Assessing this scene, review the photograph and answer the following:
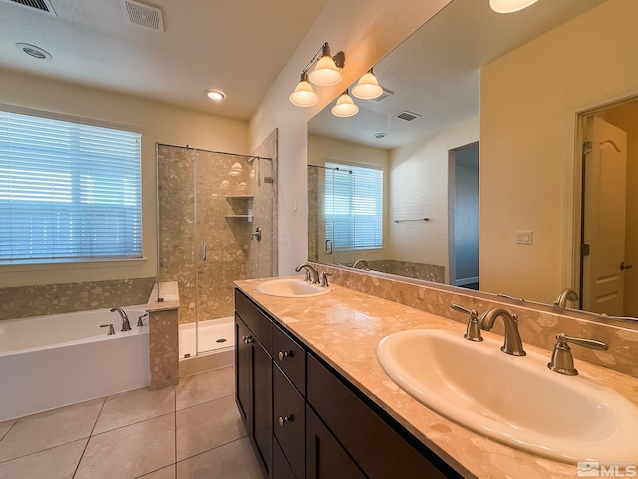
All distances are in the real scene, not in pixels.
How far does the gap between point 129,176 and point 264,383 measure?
2750 mm

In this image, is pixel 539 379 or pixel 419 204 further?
pixel 419 204

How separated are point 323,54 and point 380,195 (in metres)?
0.84

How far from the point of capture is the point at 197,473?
4.38 ft

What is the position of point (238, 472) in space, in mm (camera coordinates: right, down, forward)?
(-408, 1184, 1348)

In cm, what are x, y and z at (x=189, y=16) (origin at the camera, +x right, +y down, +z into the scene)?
(-85, -147, 175)

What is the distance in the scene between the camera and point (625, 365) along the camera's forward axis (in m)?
0.60

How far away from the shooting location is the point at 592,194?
0.71 m

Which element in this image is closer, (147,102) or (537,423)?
(537,423)

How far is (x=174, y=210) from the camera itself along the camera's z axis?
2879 mm

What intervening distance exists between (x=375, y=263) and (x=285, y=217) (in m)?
1.19

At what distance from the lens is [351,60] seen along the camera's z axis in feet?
4.95

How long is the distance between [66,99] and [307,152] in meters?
2.49

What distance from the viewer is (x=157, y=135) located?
2.90 meters

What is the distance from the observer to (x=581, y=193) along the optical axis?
0.72 meters

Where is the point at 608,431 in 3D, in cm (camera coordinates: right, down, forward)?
(49, 32, 45)

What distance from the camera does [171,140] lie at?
298 cm

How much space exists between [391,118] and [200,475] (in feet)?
6.66

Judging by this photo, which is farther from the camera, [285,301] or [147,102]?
[147,102]

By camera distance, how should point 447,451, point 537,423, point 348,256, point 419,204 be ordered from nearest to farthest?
point 447,451 → point 537,423 → point 419,204 → point 348,256

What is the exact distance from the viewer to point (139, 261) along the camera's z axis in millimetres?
2848

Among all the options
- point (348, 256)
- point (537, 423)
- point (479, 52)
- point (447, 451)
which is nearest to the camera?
point (447, 451)

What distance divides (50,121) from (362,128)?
300 centimetres
